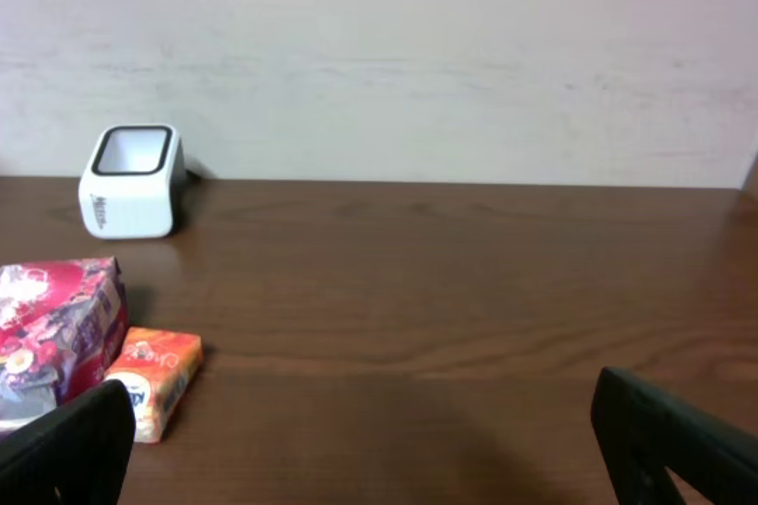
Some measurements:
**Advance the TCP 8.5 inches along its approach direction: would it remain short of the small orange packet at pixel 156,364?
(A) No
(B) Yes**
A

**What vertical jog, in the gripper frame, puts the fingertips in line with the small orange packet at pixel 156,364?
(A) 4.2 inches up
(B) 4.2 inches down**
B

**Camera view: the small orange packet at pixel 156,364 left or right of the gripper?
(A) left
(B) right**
A

